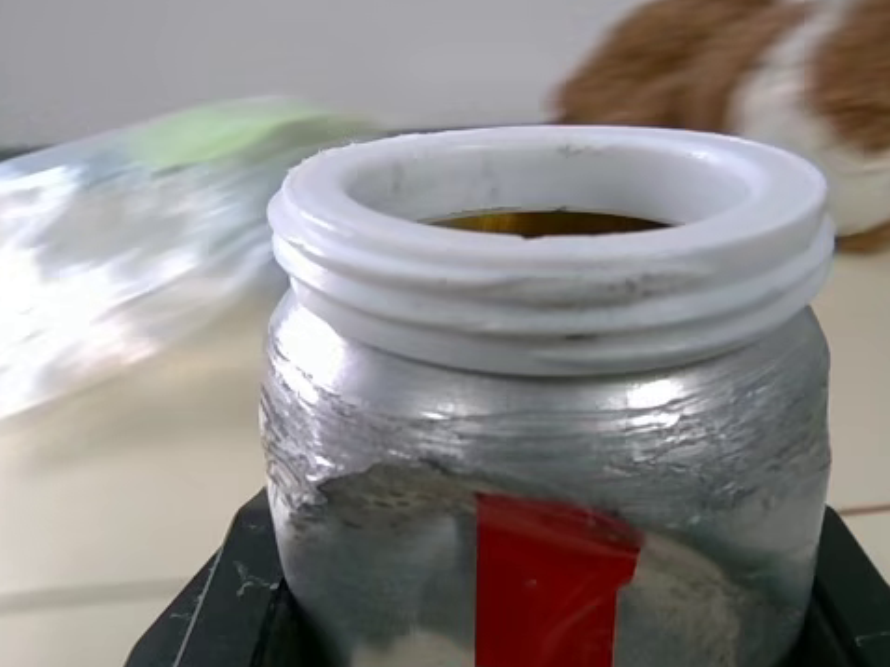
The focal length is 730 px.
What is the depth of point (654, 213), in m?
0.067
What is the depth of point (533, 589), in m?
0.055
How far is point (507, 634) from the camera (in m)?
0.057
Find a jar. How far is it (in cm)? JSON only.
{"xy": [542, 518], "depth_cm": 5.4}
